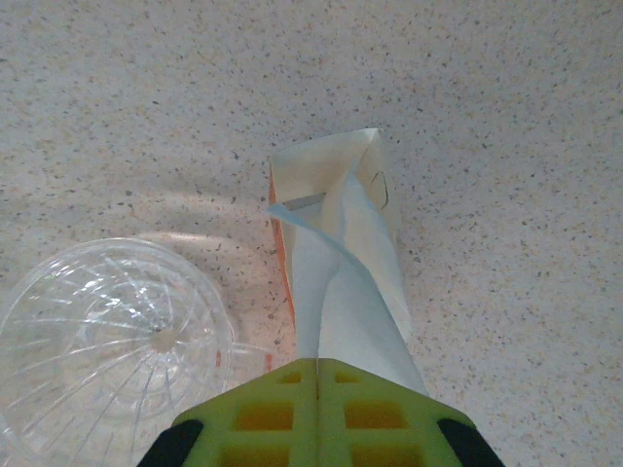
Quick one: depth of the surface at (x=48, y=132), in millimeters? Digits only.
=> 264
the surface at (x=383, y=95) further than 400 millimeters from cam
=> no
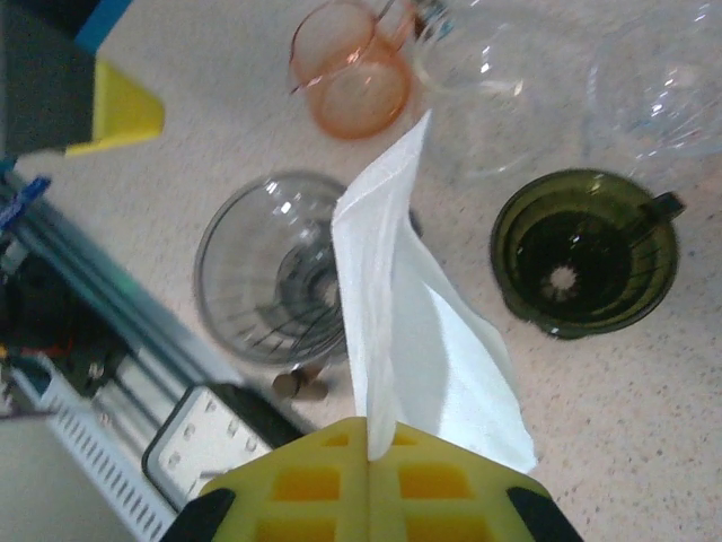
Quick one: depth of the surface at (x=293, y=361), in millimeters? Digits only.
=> 220
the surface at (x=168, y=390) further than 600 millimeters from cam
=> no
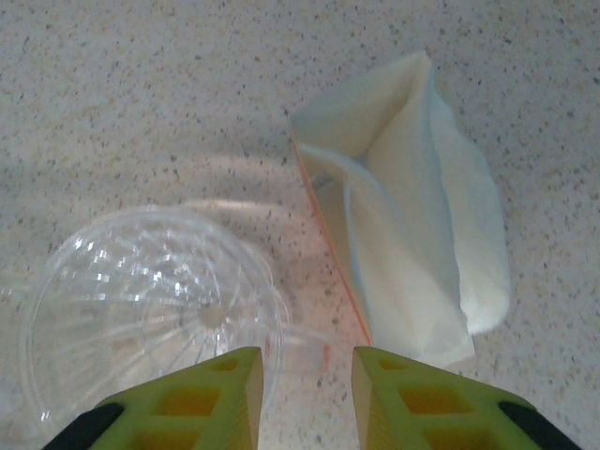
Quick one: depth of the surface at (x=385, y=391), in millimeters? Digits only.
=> 67
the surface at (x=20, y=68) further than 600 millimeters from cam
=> no
